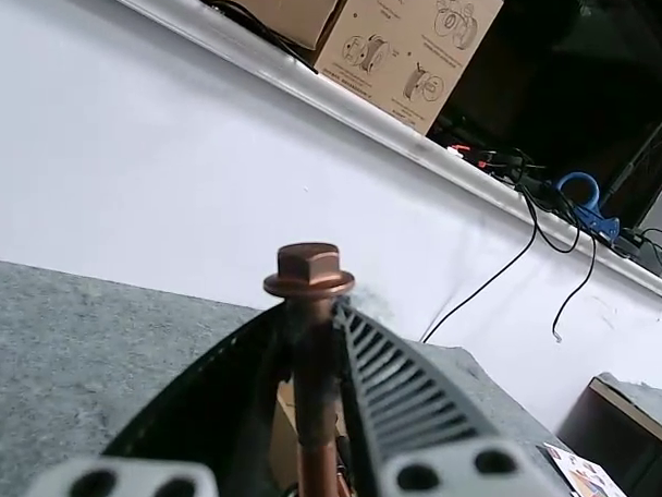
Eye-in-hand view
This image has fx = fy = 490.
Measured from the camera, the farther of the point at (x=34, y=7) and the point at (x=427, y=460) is the point at (x=34, y=7).
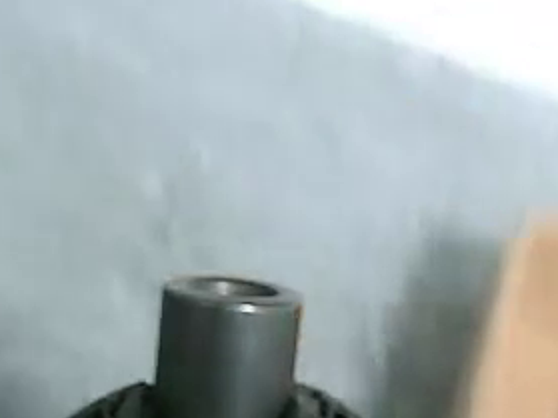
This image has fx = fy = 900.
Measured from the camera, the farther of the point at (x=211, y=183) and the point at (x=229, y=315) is the point at (x=211, y=183).
